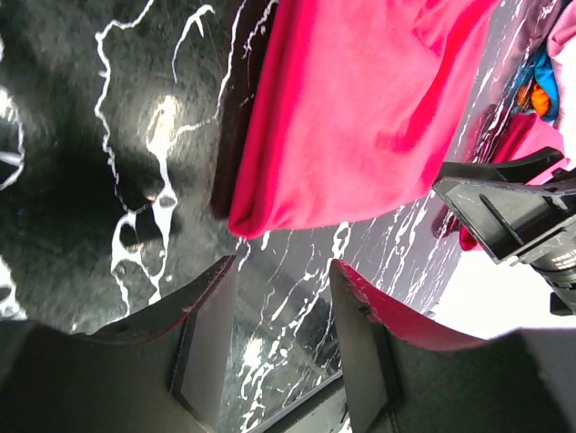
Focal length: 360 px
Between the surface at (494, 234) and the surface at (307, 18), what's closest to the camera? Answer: surface at (307, 18)
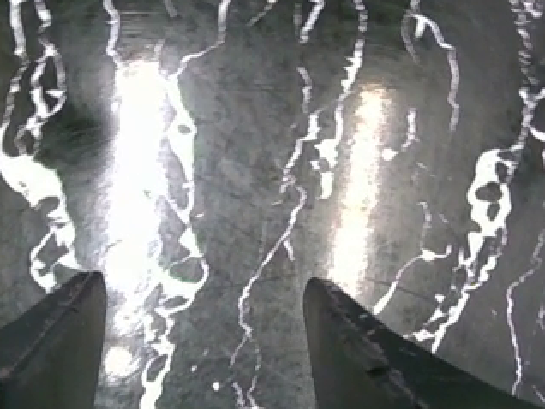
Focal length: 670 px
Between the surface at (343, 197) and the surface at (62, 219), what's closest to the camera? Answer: surface at (62, 219)
